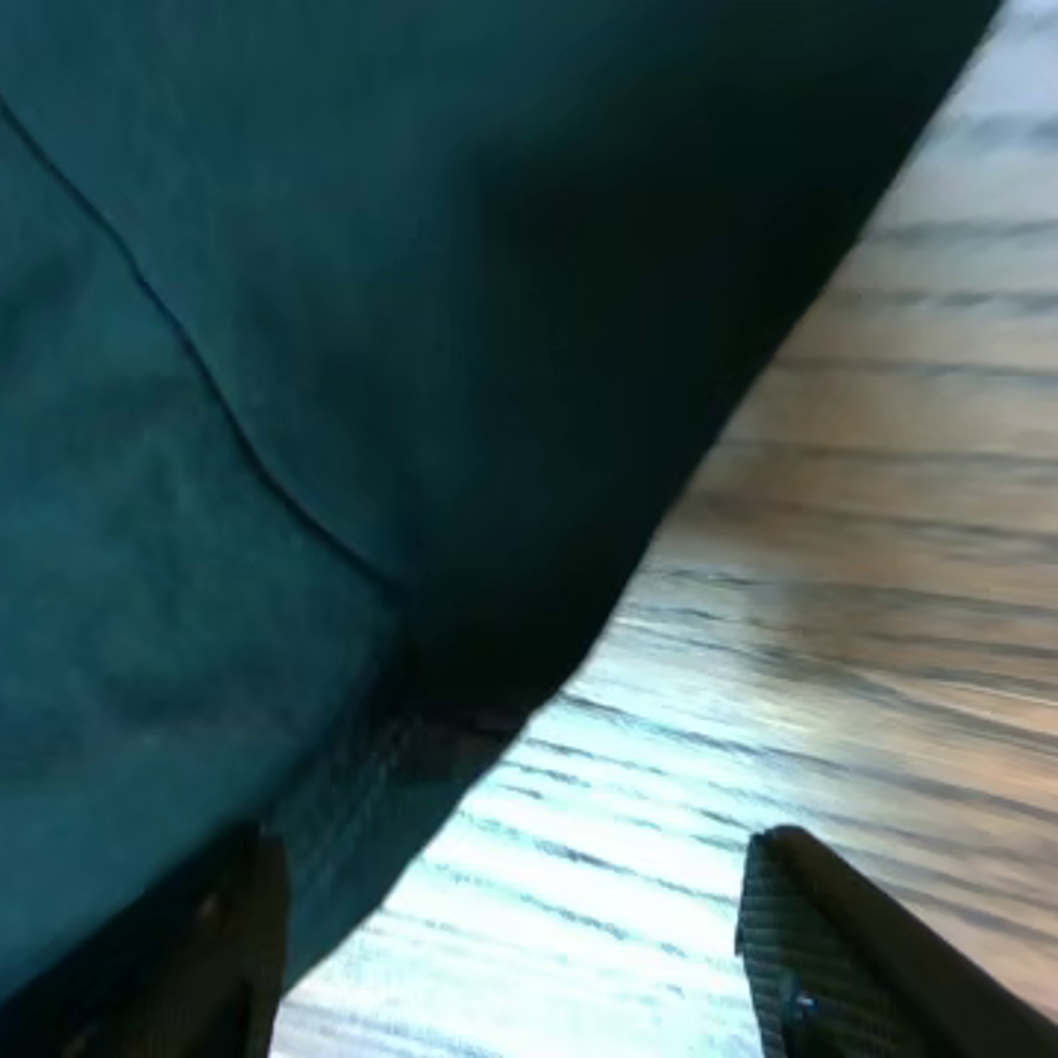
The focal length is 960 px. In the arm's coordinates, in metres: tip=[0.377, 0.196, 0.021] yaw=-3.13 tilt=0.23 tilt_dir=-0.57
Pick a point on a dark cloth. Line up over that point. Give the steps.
Dark cloth: pixel (177, 336)
Going straight down, the gripper lands at: (557, 726)
Error right in the image ≈ -0.049 m
Error up in the image ≈ 0.049 m
Image right, in the arm's axes = (cos(yaw), sin(yaw)) = (cos(-3.13), sin(-3.13)) = (-1.000, -0.012)
Image up, in the arm's axes = (-sin(yaw), cos(yaw)) = (0.012, -1.000)
Move = error right × image right + error up × image up = -0.049 × (-1.000, -0.012) + 0.049 × (0.012, -1.000) = (0.050, -0.048) m
Goal = tip + move = (0.377, 0.196) + (0.050, -0.048) = (0.427, 0.148) m
Length of the move = √(0.050² + (-0.048)²) = 0.069 m
Lined up already (within 0.02 m)? 0.069 ≥ 0.02, so no
